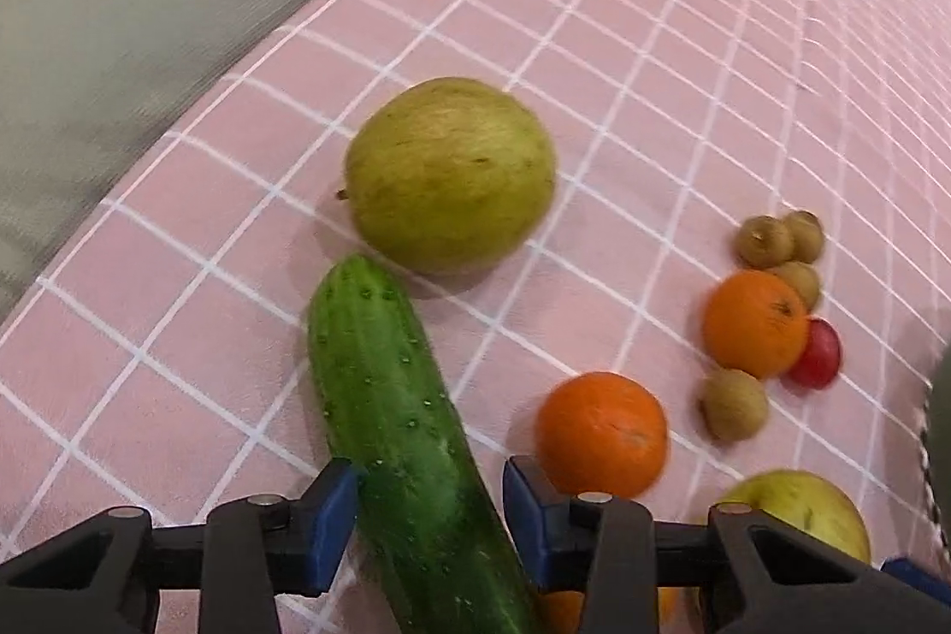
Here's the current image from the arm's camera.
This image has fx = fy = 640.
Q: Which side edge of the image is the red cherry tomato near <818, 355> close to, right or left?
A: right
Q: If the gripper is at the image centre, which way, left or right, must it move in the image to reach the red cherry tomato near <818, 355>?
A: right
Q: After spinning the image half a turn, is the pink checked cloth near <642, 32> on the right-hand side?
A: no
